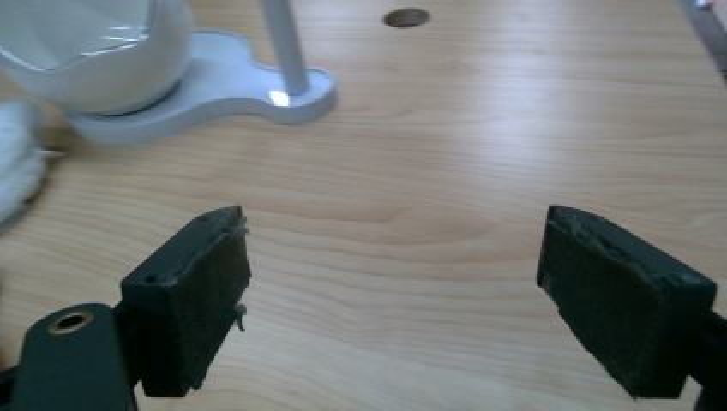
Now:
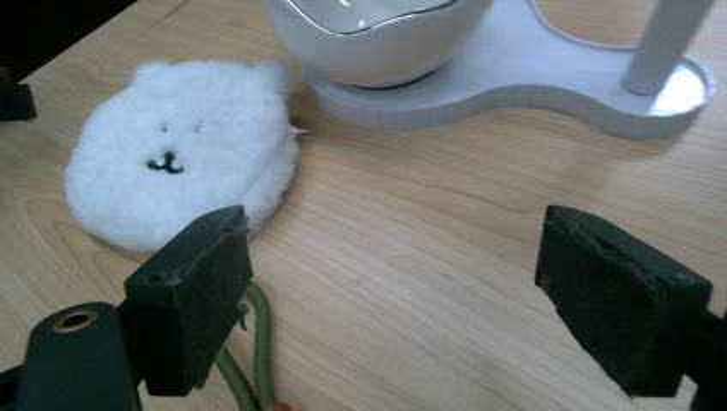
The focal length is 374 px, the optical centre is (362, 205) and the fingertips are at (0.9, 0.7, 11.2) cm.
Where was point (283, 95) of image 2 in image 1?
[28, 125]
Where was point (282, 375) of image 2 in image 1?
out of view
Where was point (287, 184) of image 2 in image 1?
[28, 191]
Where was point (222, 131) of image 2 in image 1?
out of view
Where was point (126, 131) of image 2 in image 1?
out of view
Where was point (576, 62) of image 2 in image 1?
[260, 80]
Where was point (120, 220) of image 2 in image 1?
out of view
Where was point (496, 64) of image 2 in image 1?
[212, 87]
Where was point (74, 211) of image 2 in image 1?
out of view
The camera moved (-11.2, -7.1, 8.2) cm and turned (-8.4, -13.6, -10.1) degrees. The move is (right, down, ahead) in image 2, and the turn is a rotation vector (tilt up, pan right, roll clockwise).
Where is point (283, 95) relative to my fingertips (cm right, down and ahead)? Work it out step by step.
Match in image 1: (28, 125)
Lens distortion: small
With the camera's turn undone = (28, 125) rotated by (8.4, 13.6, 10.1) degrees = (170, 38)
Disparity in x = 170 - 283 = -113 px
Pixels from centre = 170 - 362 = -192 px
Depth = (focal length × move right - pixels from centre × move ahead) / disparity = (374 × (-11.2) - (-192) × 8.2) / (-113) = (-4188.8 - (-1574.4)) / (-113) = -2614.4 / (-113) = 23.1 cm
Right of the camera = (x - centre x) × depth / focal length = (283 - 362) × 23.1 / 374 = -4.9 cm
Down from the camera = (y - centre y) × depth / focal length = (95 - 205) × 23.1 / 374 = -6.8 cm
From the fingertips = (right, down, depth) - fingertips = (-4.9, -6.8, 23.1) - (0.9, 0.7, 11.2) = (-5.8, -7.5, 11.9) cm
If I closed now, would that point be between the fingertips? no
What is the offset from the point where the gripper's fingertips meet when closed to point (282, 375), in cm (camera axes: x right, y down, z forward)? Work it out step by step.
Match in image 1: out of view, so can't triangulate
Estimated depth ≈ 16.0 cm
Right of the camera = (x - centre x) × depth / focal length = (282 - 362) × 16.0 / 374 = -3.4 cm
Down from the camera = (y - centre y) × depth / focal length = (375 - 205) × 16.0 / 374 = 7.3 cm
From the fingertips = (right, down, depth) - fingertips = (-3.4, 7.3, 16.0) - (0.9, 0.7, 11.2) = (-4.3, 6.6, 4.8) cm
If I closed now, would that point be between the fingertips? no
